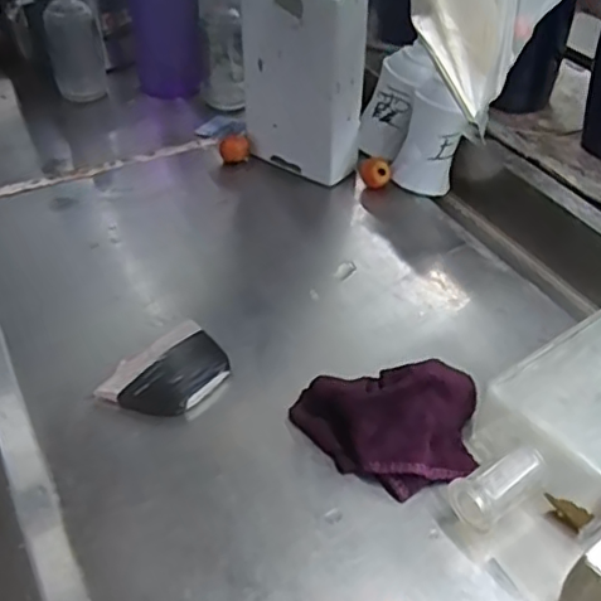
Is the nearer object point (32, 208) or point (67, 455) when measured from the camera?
point (67, 455)

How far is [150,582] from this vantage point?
1.207 feet

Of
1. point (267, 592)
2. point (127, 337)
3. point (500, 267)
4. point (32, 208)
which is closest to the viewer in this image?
point (267, 592)

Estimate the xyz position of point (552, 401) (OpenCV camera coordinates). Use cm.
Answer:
(14.3, 5.7, 40.0)

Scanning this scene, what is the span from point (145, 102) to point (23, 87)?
14.0 cm

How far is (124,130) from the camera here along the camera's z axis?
0.753 m

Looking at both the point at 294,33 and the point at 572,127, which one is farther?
the point at 572,127

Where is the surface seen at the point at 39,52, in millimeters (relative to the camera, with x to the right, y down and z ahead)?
(-287, -274, 780)

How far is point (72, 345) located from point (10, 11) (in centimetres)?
43.6

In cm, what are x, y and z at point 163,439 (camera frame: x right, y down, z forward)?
(-8.5, 8.5, 44.0)

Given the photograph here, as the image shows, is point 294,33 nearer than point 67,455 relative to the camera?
No

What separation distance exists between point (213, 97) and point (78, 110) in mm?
148

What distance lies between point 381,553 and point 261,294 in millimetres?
224

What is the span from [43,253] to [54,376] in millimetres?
142

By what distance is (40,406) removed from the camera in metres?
0.471

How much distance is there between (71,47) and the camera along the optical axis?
0.735m

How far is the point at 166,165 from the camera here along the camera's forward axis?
26.97 inches

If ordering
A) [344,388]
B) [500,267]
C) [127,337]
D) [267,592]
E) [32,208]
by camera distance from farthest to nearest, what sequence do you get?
[32,208] → [500,267] → [127,337] → [344,388] → [267,592]

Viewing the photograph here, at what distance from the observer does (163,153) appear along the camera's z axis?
69.8 centimetres

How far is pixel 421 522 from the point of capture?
0.399 m

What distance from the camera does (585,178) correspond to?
60.0cm

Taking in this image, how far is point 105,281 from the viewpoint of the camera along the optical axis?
558mm

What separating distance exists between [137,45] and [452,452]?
0.591 meters
